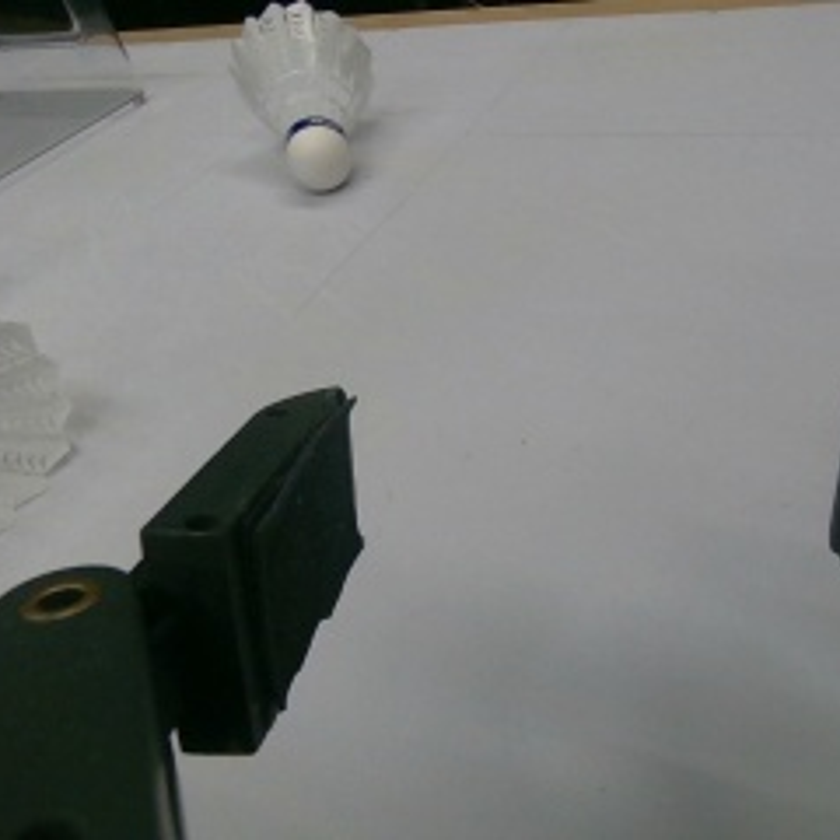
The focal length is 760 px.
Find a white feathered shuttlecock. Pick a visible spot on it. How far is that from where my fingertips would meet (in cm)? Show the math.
Where the fingertips would meet: pixel (594, 463), depth: about 11.2 cm
White feathered shuttlecock: pixel (302, 54), depth: about 31.5 cm
Ahead = object depth - fingertip depth = 31.5 - 11.2 = 20.3 cm
Right of the fingertips: about -10.5 cm
Down from the fingertips: about -15.9 cm
Total distance = sqrt(ahead^2 + right^2 + down^2) = sqrt(20.3^2 + (-10.5)^2 + (-15.9)^2) = 27.8 cm
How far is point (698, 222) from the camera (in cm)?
25.5
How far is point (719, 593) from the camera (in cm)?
15.1
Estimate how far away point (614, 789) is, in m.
0.126
